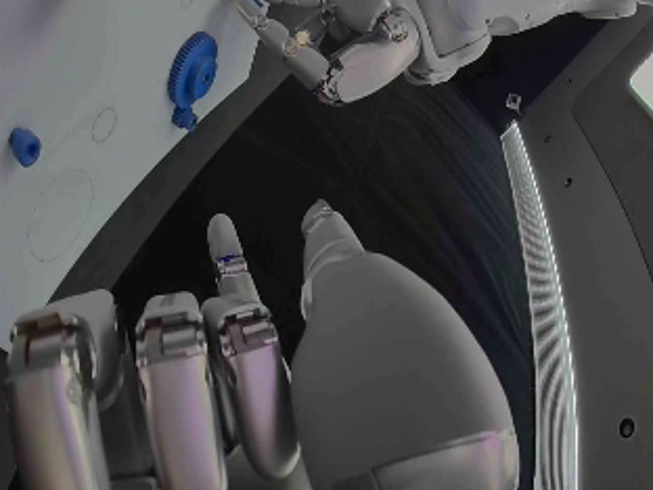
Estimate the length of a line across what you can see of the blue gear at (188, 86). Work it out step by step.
Real size ~ 7.7 cm
Edges: (176, 123), (206, 34)
Size in pixels = sqrt((206 - 176)**2 + (123 - 34)**2) = 94 px
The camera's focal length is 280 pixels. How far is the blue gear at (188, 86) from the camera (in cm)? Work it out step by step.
Depth = focal length * real size / size in pixels = 280 * 7.7 / 94 = 22.9 cm
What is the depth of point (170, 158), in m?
0.305
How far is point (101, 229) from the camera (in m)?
0.230
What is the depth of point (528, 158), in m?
1.974
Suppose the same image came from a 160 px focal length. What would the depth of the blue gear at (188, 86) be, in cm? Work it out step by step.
Depth = focal length * real size / size in pixels = 160 * 7.7 / 94 = 13.1 cm
